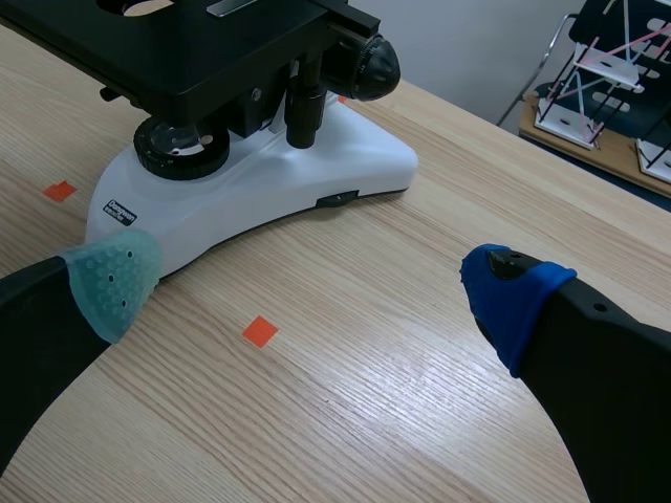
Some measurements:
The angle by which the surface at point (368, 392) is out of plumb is 90 degrees.
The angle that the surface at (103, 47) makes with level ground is 2 degrees.
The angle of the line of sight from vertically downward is 35 degrees.
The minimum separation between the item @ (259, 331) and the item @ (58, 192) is 8 inches.
